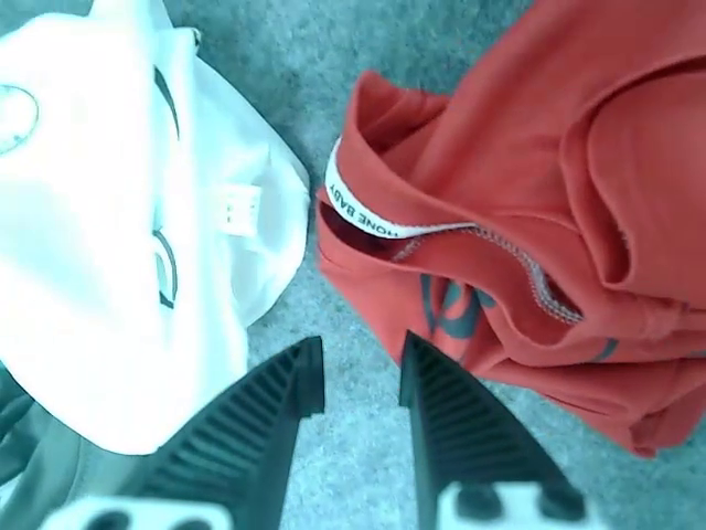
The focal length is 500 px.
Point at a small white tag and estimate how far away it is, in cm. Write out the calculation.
Pixel: (236, 199)
Edge pixels: (235, 236), (239, 184)
Size in pixels = √((239 − 235)² + (236 − 184)²) = 52 px
Actual size ≈ 1.5 cm
Depth = focal length × actual size / size in pixels = 500 × 1.5 / 52 = 14.4 cm
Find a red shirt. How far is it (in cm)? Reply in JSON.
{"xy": [457, 237], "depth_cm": 16.5}
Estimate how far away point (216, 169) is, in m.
0.142
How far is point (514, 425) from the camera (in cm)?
9.5
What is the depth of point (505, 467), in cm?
8.5
